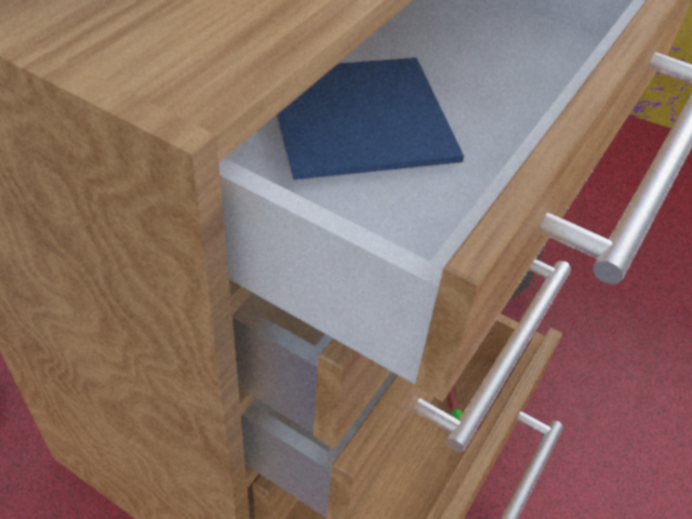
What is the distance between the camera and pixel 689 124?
1.090ft

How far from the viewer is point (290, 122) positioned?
37.0 centimetres

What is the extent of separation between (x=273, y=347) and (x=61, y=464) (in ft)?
1.244

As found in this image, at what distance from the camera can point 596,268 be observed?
28.0 centimetres

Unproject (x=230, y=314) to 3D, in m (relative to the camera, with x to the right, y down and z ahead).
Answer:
(-0.048, 0.023, 0.312)

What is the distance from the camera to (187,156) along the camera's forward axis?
0.776ft

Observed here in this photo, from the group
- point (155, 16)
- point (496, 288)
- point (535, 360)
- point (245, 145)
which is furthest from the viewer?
point (535, 360)

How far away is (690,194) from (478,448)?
19.37 inches

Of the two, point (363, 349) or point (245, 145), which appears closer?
point (363, 349)

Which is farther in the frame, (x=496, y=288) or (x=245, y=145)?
(x=245, y=145)

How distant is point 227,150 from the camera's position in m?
0.252

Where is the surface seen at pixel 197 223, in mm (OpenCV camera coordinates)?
(-51, -12, 259)

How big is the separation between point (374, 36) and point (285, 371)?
20.9 cm

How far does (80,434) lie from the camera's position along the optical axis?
524 mm

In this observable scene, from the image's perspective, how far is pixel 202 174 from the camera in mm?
245

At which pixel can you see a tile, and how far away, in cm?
[367, 122], 37.4 cm

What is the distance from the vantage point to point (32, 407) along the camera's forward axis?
0.552 m

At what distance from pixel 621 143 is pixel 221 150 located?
806 mm
